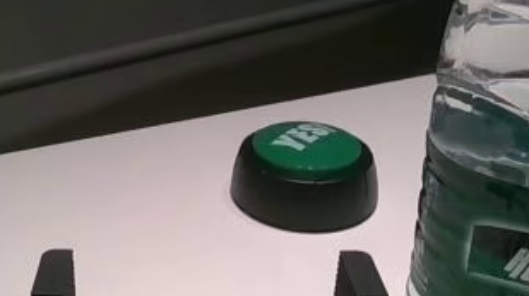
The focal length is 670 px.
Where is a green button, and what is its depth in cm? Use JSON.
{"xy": [297, 149], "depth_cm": 38.9}
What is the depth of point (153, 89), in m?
1.000
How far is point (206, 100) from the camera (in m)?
1.051
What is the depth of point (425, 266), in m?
0.222
